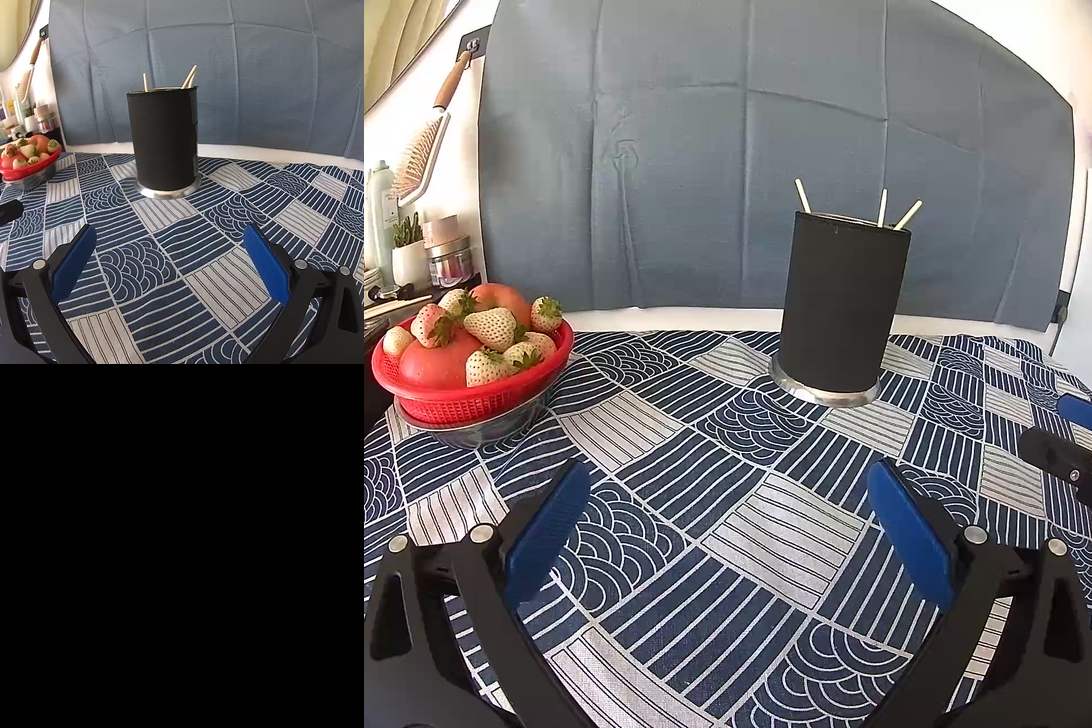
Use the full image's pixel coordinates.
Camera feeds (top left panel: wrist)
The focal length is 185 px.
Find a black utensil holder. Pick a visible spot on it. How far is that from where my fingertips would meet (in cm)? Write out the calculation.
Where the fingertips would meet: pixel (169, 224), depth ≈ 12.9 cm
Black utensil holder: pixel (165, 139), depth ≈ 24.9 cm
Forward = object depth − fingertip depth = 24.9 − 12.9 = 12.0 cm
Right of the fingertips ≈ -0.4 cm
Down from the fingertips ≈ -8.3 cm
Distance = √(forward² + right² + down²) = √(12.0² + (-0.4)² + (-8.3)²) = 14.6 cm
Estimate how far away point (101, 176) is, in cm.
36.6
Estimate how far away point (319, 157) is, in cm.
35.6
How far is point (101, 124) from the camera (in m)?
0.522
